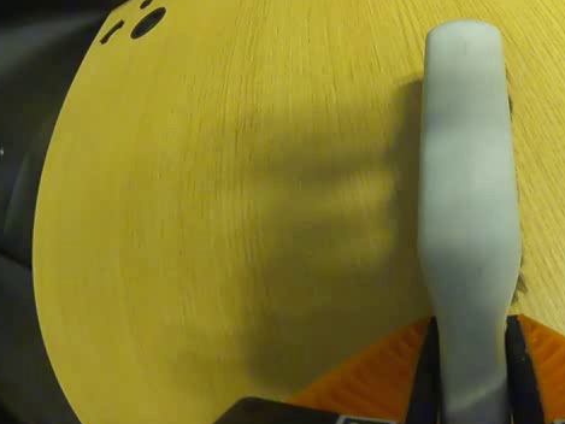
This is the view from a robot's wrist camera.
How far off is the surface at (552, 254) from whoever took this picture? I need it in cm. 13.3
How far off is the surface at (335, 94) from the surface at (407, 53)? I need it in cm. 5.2
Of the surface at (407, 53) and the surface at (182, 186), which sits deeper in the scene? surface at (182, 186)
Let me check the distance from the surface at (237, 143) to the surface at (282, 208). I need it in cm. 6.1
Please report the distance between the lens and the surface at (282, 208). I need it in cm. 20.9
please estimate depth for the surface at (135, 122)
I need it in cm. 30.8
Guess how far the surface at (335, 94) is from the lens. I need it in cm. 21.5
